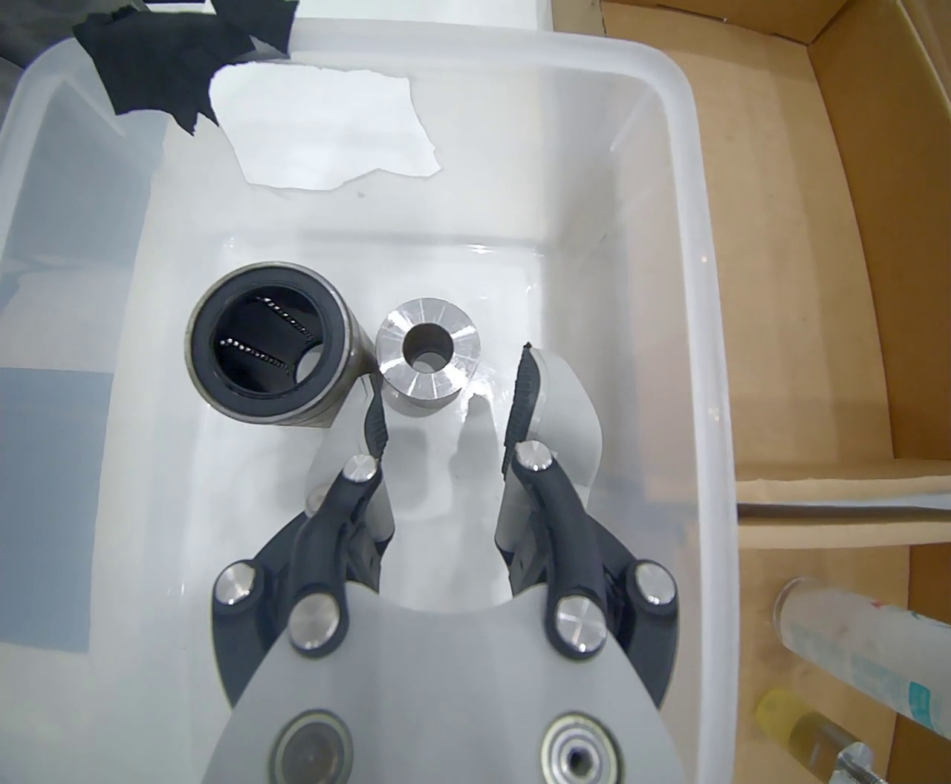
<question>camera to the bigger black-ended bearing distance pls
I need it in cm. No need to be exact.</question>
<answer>14 centimetres</answer>
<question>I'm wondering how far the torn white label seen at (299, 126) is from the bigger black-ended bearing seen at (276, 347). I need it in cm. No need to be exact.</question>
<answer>8 centimetres</answer>
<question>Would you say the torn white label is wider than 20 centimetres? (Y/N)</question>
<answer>N</answer>
